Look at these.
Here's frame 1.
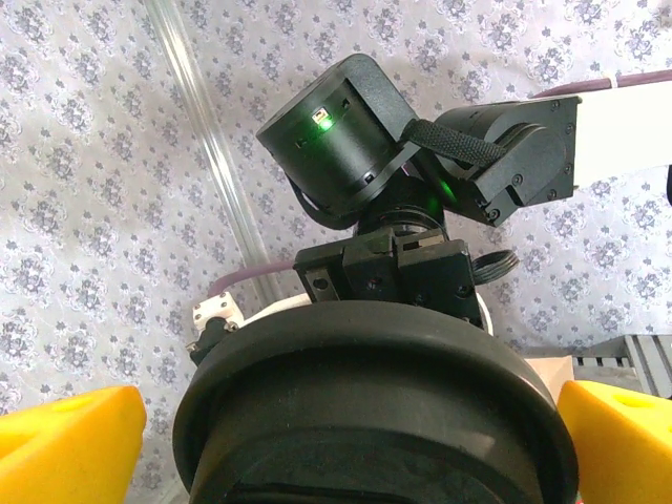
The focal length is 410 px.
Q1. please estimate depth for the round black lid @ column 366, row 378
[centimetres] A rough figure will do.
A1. 7 cm or so.

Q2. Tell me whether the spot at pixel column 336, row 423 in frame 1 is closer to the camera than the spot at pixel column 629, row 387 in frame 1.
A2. Yep

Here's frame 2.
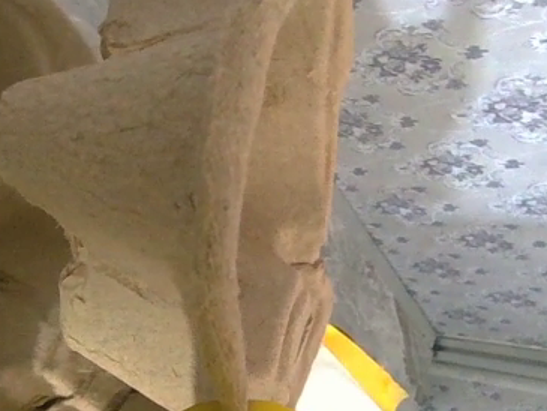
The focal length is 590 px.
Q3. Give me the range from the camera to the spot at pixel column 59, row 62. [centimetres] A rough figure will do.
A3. Maybe 15 cm.

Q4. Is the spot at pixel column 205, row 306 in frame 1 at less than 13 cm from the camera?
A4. Nope

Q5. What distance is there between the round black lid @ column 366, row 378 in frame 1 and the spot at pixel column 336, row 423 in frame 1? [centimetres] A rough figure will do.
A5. Around 1 cm, point to point.

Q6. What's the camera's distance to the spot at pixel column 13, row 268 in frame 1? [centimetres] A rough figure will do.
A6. 55 cm.

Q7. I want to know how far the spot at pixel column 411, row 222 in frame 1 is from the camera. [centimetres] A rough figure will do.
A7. Approximately 21 cm.

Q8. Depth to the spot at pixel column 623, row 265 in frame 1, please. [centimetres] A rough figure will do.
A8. Roughly 69 cm.

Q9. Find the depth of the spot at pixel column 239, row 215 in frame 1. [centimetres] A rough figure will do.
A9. Looks like 94 cm.

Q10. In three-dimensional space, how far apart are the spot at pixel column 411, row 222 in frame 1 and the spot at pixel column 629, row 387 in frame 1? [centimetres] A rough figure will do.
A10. approx 63 cm

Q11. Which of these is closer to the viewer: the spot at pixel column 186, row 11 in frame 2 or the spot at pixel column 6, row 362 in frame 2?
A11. Going with the spot at pixel column 186, row 11 in frame 2.

